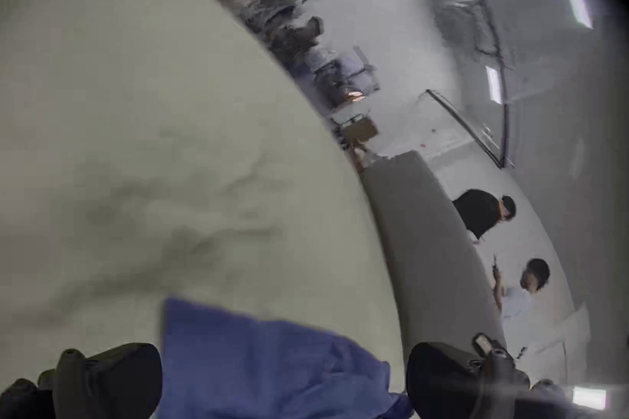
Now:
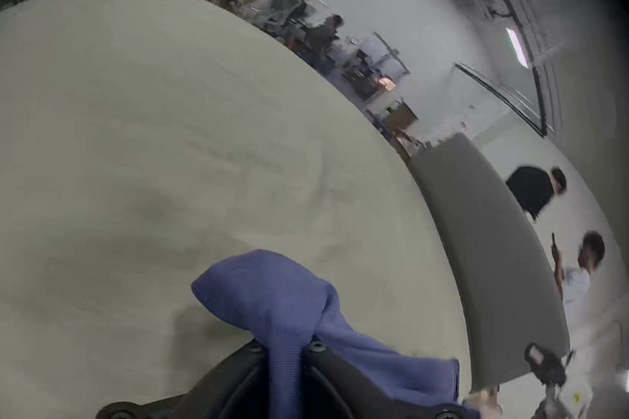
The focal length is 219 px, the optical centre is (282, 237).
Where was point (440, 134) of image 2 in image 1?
[398, 151]
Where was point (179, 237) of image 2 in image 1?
[105, 193]
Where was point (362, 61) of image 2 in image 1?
[336, 71]
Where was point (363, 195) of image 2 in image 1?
[300, 190]
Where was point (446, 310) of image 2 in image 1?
[377, 312]
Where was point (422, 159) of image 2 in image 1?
[374, 171]
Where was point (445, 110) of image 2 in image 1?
[407, 130]
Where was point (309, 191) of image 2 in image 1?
[242, 175]
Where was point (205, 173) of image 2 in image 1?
[141, 141]
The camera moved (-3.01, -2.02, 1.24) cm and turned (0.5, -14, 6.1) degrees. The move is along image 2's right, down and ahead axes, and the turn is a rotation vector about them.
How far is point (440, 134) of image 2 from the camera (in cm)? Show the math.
Match in image 1: (398, 151)
Lens distortion: too large to triangulate
Depth by eye ≈ 621.2 cm
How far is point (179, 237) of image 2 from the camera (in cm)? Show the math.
Match in image 1: (105, 193)
Lens distortion: too large to triangulate
Depth by eye ≈ 15.5 cm
